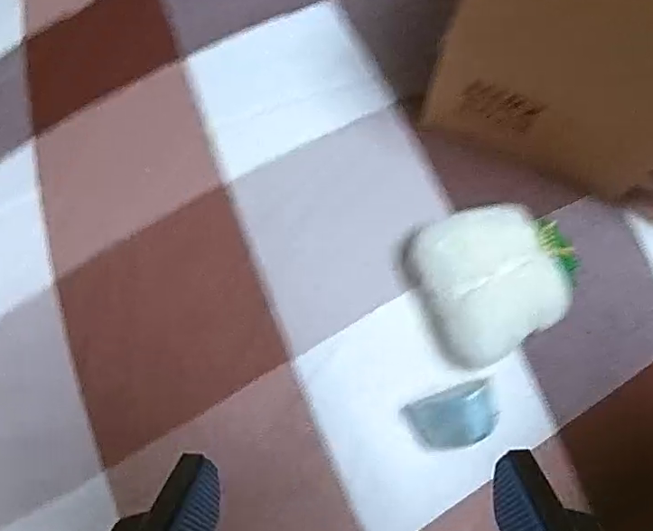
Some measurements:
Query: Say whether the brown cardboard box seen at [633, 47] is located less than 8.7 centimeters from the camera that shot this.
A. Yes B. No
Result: B
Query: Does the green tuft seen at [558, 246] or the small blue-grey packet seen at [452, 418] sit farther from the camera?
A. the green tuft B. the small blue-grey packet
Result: A
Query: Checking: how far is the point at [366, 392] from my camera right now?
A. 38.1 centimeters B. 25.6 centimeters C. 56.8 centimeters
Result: B
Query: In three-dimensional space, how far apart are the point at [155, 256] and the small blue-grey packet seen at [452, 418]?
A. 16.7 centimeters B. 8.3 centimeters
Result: A
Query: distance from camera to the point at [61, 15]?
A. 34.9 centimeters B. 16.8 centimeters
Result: A
